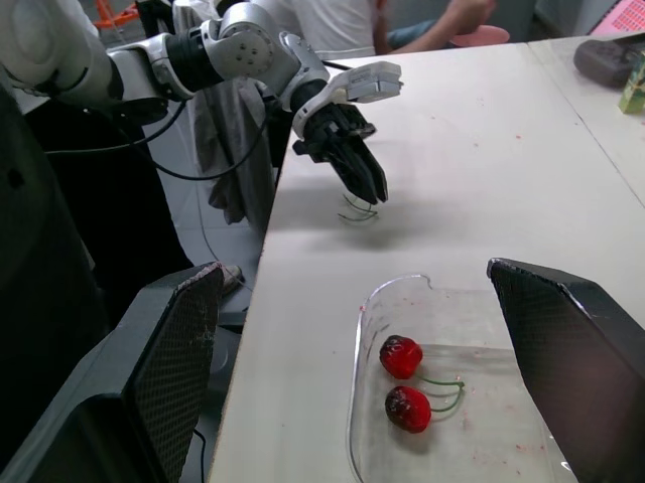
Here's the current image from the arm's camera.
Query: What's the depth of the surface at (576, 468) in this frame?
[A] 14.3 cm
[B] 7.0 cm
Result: [B]
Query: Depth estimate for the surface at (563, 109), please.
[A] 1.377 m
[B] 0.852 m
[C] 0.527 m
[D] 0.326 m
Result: [C]
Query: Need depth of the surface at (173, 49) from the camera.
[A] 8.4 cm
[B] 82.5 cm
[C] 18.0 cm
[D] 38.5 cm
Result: [D]
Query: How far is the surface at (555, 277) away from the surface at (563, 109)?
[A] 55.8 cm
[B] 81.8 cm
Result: [A]
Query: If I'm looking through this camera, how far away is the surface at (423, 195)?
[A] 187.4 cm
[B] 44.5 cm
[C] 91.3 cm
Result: [B]
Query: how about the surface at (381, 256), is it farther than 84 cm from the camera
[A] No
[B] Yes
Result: [A]
